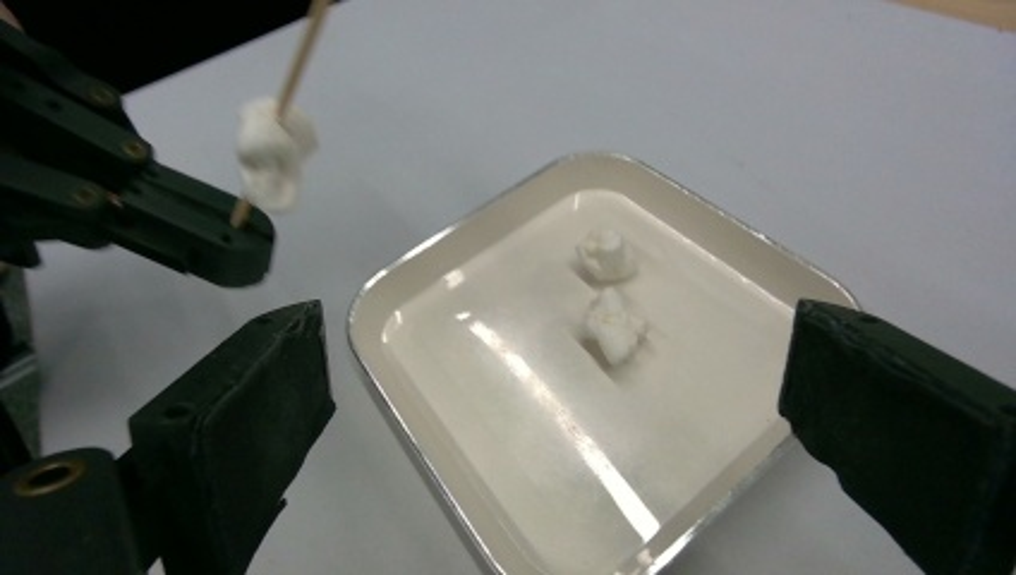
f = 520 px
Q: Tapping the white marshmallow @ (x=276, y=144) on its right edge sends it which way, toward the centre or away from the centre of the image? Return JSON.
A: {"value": "away from the centre"}
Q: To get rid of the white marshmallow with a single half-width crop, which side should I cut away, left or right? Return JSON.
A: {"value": "left"}
